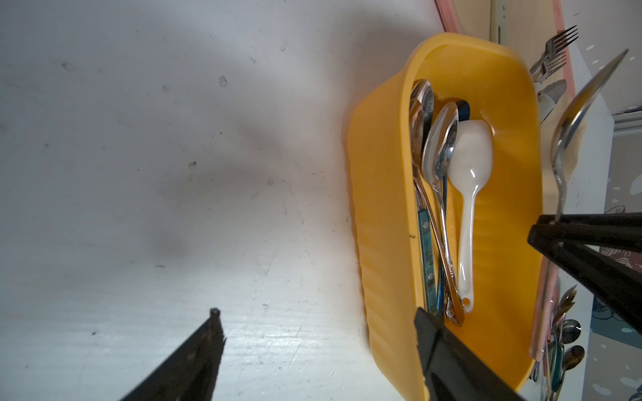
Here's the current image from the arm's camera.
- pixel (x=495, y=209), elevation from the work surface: 1.4 in
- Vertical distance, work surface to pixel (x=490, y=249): 1.2 in
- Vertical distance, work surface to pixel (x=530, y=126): 2.4 in
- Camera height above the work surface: 5.6 in
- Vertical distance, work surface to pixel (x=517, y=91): 2.3 in
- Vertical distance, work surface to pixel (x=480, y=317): 1.0 in
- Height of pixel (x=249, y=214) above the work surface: 0.0 in
